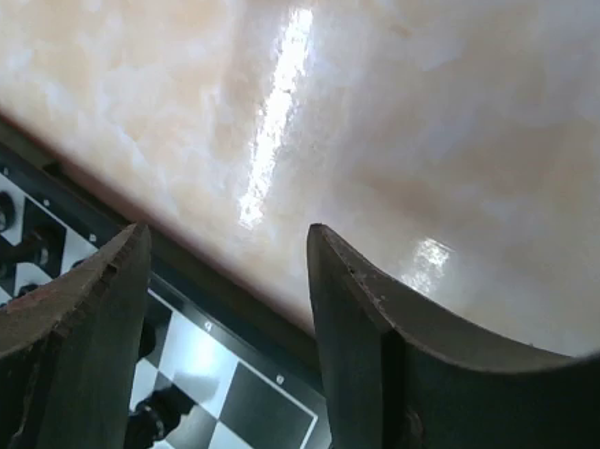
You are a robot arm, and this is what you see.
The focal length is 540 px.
Question: So how far away from us is the black-and-white checkered board near 252,429 in this picture? [cm]
Answer: roughly 19 centimetres

